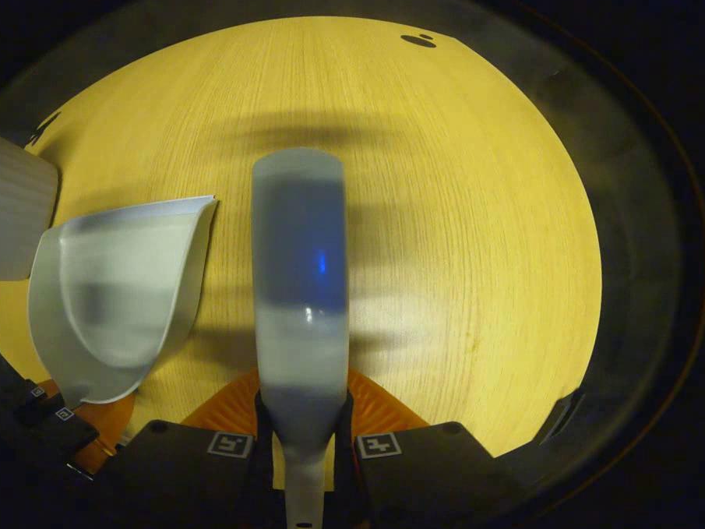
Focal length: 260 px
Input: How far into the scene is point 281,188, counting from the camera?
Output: Looks like 8.6 centimetres.
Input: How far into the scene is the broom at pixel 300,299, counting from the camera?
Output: Looks like 8.5 centimetres.
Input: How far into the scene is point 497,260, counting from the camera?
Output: Looks like 16.1 centimetres.
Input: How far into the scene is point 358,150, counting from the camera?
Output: Looks like 16.0 centimetres.
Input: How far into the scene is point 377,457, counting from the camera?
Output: Looks like 5.4 centimetres.
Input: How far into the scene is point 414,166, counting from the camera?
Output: Looks like 16.3 centimetres.
